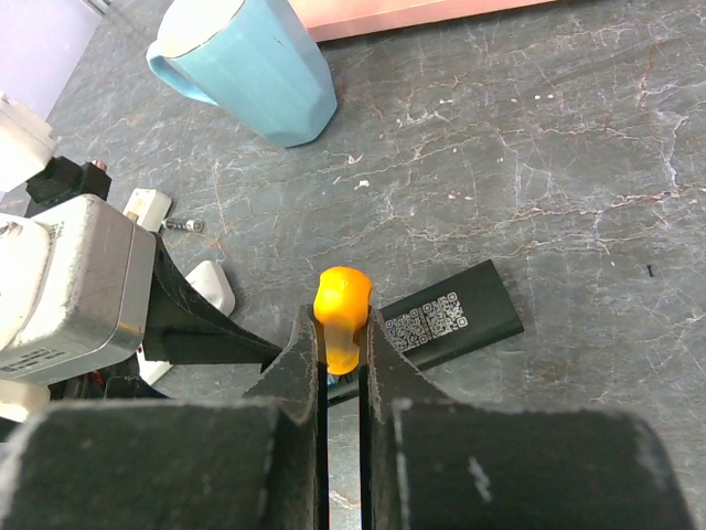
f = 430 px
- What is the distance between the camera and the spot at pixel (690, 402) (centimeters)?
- Roughly 16.8 centimeters.
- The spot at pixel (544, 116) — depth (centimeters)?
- Roughly 24.5 centimeters.
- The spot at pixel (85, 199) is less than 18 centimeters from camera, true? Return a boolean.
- True
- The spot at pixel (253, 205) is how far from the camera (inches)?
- Roughly 13.3 inches.
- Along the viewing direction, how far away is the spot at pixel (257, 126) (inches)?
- Roughly 12.0 inches.
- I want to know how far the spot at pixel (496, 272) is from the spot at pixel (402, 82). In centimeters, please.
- Roughly 17.1 centimeters.
